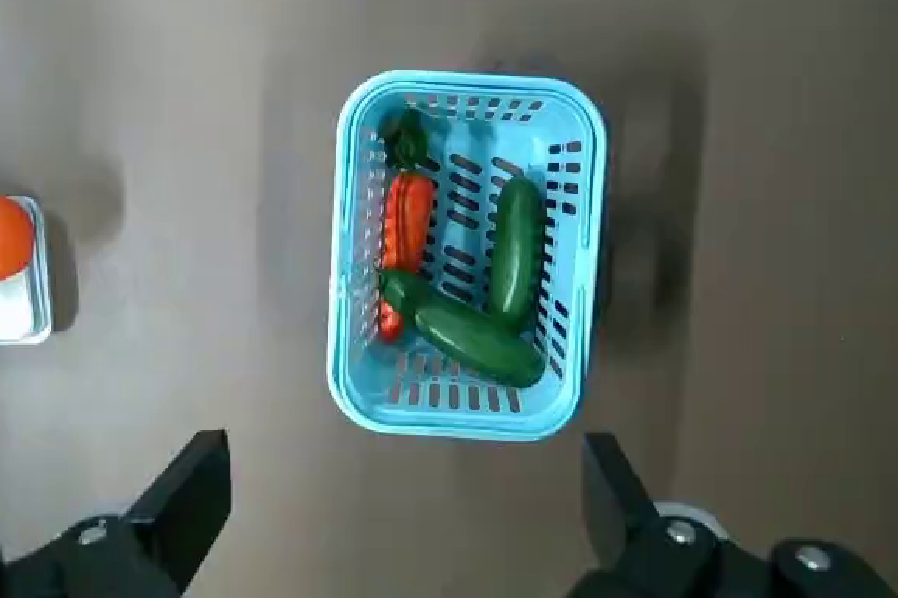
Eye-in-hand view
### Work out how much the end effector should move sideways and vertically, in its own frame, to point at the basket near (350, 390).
Left by 64 millimeters, down by 106 millimeters.

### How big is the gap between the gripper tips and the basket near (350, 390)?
Approximately 322 millimeters.

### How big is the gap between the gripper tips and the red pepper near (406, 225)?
Approximately 409 millimeters.

